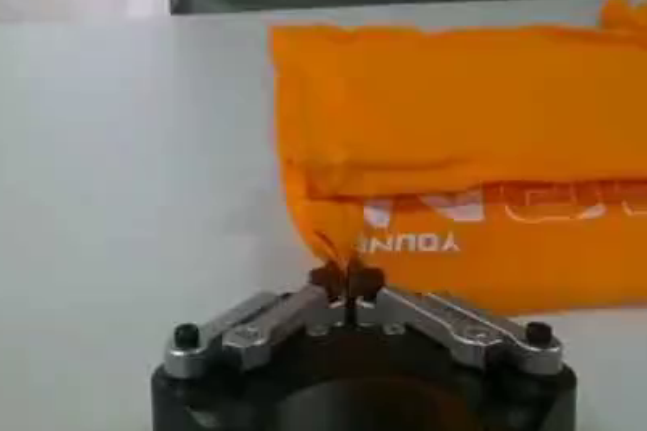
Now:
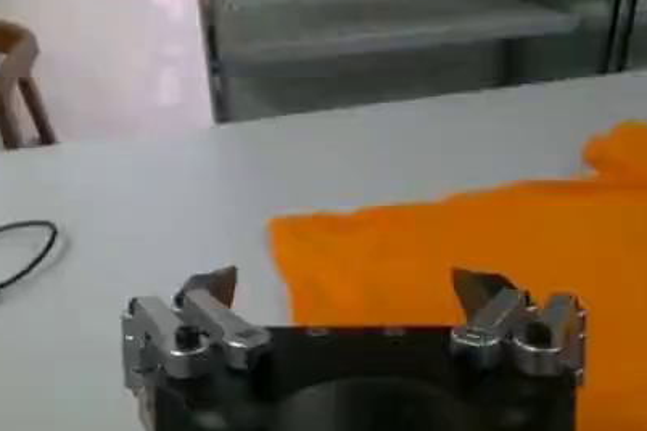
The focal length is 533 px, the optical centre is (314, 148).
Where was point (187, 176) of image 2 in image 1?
[100, 77]
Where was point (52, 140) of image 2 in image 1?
out of view
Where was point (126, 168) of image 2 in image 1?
[16, 61]
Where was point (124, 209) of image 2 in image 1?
out of view
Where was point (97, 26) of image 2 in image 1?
out of view
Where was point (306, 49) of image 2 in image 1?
out of view
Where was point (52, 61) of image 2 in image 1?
out of view
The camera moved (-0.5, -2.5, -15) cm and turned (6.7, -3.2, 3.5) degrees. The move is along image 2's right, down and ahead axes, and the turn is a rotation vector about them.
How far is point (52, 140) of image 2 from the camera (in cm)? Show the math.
Same point in image 1: out of view, so can't triangulate
Depth ≈ 141.5 cm
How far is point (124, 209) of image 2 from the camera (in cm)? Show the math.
Same point in image 1: out of view, so can't triangulate
Depth ≈ 48.7 cm
